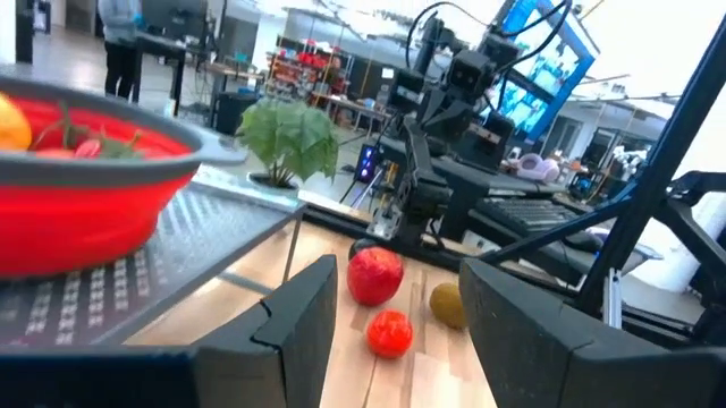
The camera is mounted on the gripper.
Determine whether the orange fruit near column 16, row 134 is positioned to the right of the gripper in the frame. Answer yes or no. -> No
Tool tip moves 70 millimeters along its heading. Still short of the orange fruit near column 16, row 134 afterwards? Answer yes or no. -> Yes
